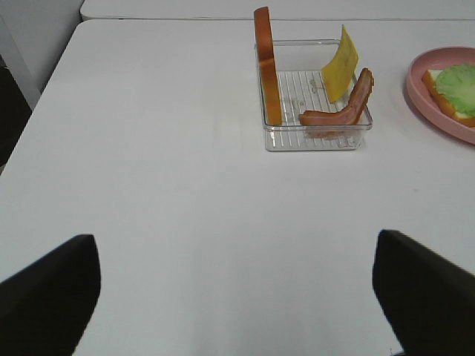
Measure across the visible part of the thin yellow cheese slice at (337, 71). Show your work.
Real span ≈ 8.3 cm
Endpoints: (327, 94), (352, 40)
Apparent span = √((352 − 327)² + (94 − 40)²) = 60 px
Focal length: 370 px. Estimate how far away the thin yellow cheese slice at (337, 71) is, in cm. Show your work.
Distance = focal length × real span / apparent span = 370 × 8.3 / 60 = 51.2 cm
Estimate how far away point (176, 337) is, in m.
0.330
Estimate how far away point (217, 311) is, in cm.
34.5
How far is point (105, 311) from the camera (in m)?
0.345
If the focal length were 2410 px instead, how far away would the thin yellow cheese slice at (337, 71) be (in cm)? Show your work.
Distance = focal length × real span / apparent span = 2410 × 8.3 / 60 = 333.4 cm
